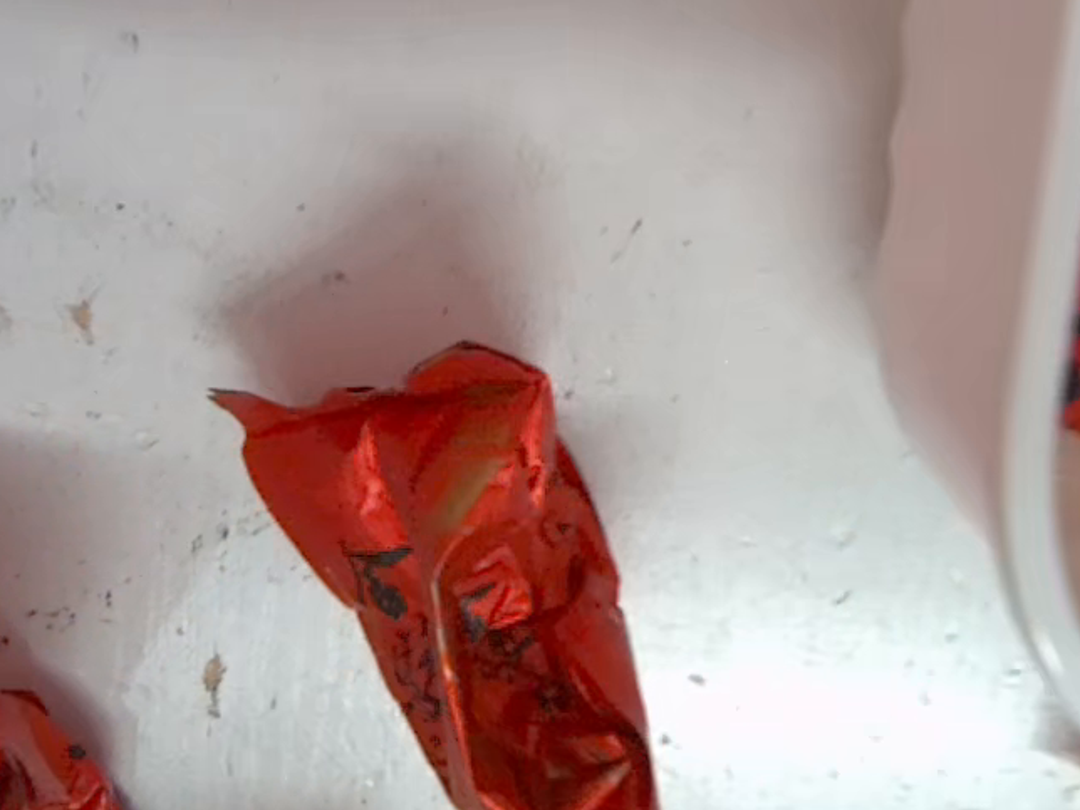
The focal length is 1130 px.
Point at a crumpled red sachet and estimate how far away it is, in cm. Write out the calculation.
Pixel: (460, 599)
Edge pixels: (367, 642), (604, 538)
Apparent size = sqrt((604 - 367)^2 + (642 - 538)^2) = 259 px
Physical size: about 3.9 cm
Distance = focal length * physical size / apparent size = 1130 * 3.9 / 259 = 17.0 cm
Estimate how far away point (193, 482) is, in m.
0.19
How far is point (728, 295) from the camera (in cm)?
19.0
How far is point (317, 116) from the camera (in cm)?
17.7
